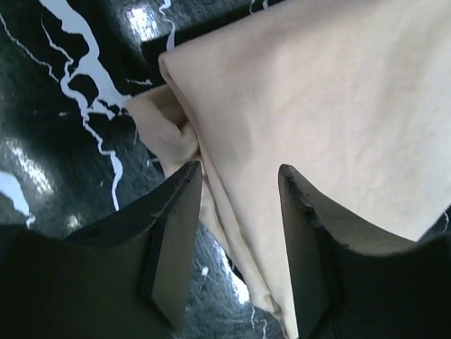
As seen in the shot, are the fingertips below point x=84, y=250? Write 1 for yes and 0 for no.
0
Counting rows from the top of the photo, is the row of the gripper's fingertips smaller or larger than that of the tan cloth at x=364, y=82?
larger
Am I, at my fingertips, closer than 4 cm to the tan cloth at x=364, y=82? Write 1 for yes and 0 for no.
0
